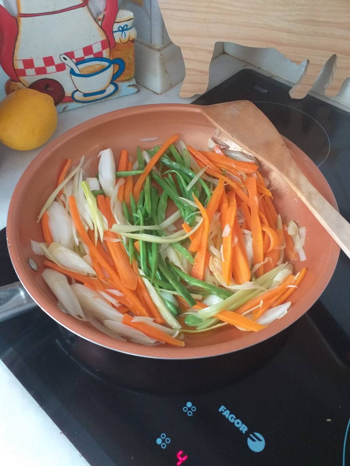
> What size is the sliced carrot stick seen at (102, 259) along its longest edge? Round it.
Probably 0.11 m.
